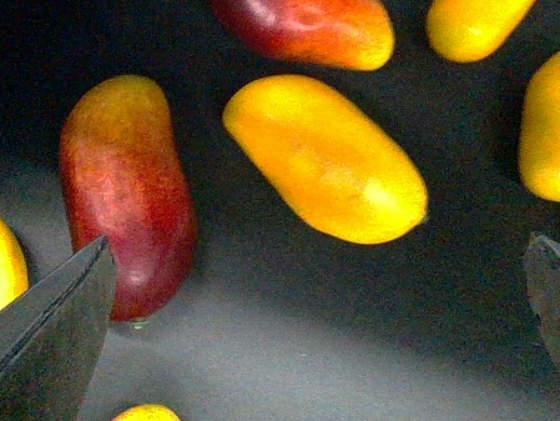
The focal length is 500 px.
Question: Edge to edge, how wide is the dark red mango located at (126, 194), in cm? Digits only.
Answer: 5.7

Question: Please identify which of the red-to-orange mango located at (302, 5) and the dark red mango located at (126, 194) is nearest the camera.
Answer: dark red mango

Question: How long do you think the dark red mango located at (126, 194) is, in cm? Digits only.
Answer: 11.5

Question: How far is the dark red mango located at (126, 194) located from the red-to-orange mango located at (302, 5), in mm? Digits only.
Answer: 138

